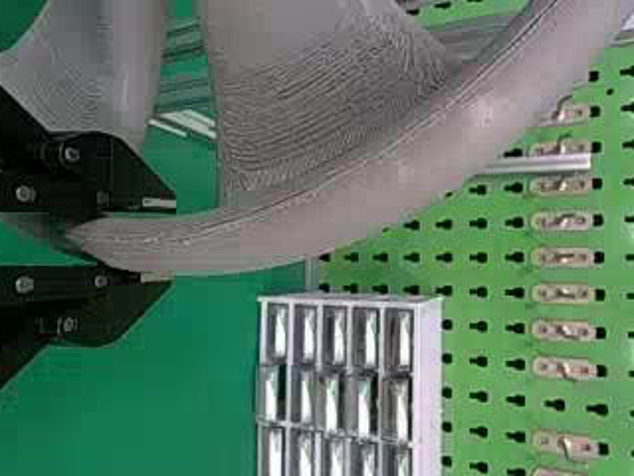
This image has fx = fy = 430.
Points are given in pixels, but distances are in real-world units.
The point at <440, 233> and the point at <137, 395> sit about 448 millimetres from each other.
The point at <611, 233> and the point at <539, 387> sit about 228 millimetres from each other.
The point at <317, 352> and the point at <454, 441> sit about 261 millimetres from each other.
